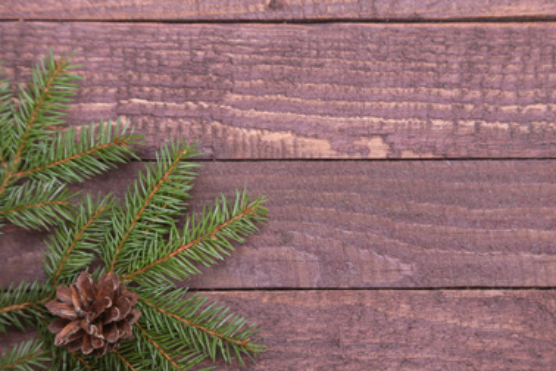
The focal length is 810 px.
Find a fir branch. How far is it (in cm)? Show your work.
Position in the image: (197, 242)
Opposite edges: (125, 278), (264, 200)
Span in pixels = sqrt((264 - 125)^2 + (278 - 200)^2) = 159 px
Real span: about 10.2 cm
Distance = focal length * real span / span in pixels = 810 * 10.2 / 159 = 52.0 cm
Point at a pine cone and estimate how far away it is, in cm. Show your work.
Position in the image: (93, 315)
Opposite edges: (49, 327), (137, 299)
Span in pixels = sqrt((137 - 49)^2 + (327 - 299)^2) = 92 px
Real span: about 5.6 cm
Distance = focal length * real span / span in pixels = 810 * 5.6 / 92 = 49.3 cm
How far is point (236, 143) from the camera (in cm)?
54.7
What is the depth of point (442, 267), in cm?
54.6
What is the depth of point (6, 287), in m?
0.536
